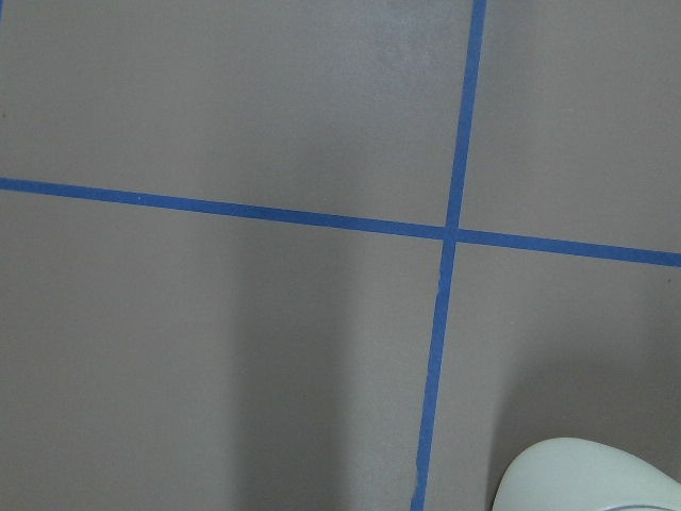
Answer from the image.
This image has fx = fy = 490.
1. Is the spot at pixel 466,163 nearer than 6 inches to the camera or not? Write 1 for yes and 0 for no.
0
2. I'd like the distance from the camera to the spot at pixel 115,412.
about 15.9 inches
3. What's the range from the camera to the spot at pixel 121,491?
about 15.8 inches
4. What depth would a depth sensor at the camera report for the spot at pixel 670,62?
about 14.5 inches
